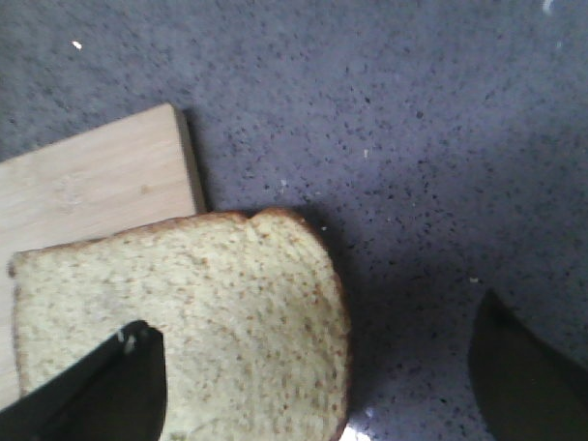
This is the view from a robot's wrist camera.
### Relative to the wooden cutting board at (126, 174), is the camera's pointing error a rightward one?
yes

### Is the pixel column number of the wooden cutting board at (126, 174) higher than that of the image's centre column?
no

